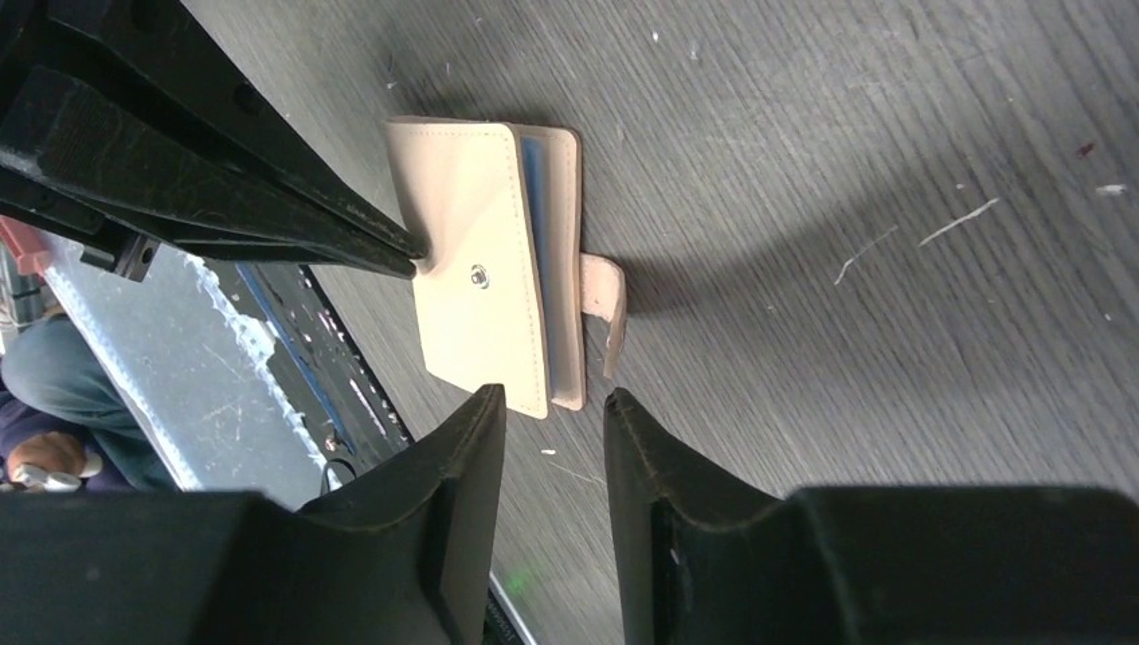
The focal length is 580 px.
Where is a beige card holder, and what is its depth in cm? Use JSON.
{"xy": [508, 282], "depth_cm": 19.4}
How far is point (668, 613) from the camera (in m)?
0.062
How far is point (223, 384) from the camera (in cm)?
45.9
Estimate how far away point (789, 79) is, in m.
0.136
